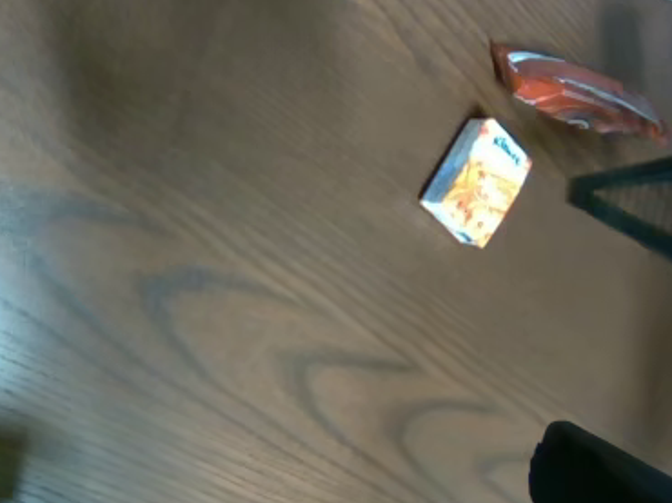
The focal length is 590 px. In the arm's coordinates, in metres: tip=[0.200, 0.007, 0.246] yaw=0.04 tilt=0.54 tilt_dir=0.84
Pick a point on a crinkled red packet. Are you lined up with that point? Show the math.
Crinkled red packet: pixel (565, 89)
Going straight down, the gripper lands at: (70, 269)
Error right in the image ≈ 0.346 m
Error up in the image ≈ 0.121 m
Image right, in the arm's axes = (cos(yaw), sin(yaw)) = (cos(0.04), sin(0.04)) = (0.999, 0.040)
Image up, in the arm's axes = (-sin(yaw), cos(yaw)) = (-0.040, 0.999)
Move = error right × image right + error up × image up = 0.346 × (0.999, 0.040) + 0.121 × (-0.040, 0.999) = (0.341, 0.135) m
Target = tip + move = (0.200, 0.007) + (0.341, 0.135) = (0.541, 0.142) m
Distance to move = √(0.341² + 0.135²) = 0.367 m
Lined up (within 0.02 m)? 0.367 ≥ 0.02, so no
